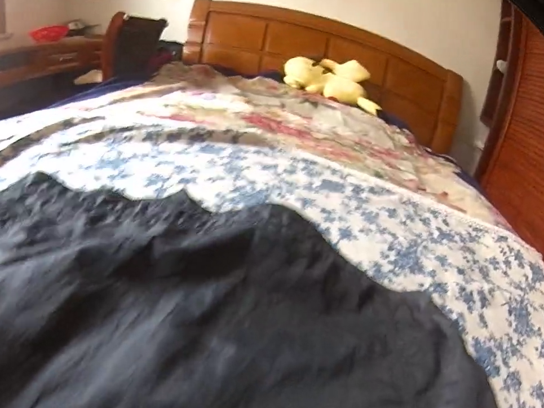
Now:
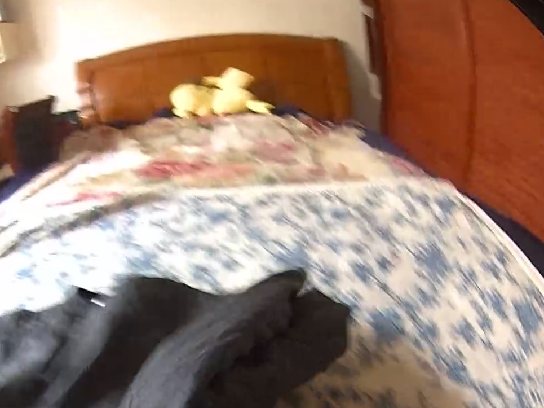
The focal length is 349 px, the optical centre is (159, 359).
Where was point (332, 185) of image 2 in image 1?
[439, 206]
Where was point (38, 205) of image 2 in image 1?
[129, 111]
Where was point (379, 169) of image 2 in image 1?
[479, 210]
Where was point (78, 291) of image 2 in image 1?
[184, 193]
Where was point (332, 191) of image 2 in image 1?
[439, 211]
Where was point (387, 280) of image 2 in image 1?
[484, 313]
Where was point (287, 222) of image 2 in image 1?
[398, 219]
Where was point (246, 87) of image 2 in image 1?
[360, 83]
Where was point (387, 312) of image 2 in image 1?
[484, 343]
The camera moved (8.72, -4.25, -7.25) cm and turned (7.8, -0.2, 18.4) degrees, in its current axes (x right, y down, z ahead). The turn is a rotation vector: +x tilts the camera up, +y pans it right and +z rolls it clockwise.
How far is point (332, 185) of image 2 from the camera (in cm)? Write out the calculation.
In image 1: (439, 206)
Lens distortion: too large to triangulate
Depth by eye ≈ 62.7 cm
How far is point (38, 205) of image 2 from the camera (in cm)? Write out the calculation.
In image 1: (129, 111)
Lens distortion: too large to triangulate
Depth by eye ≈ 88.5 cm
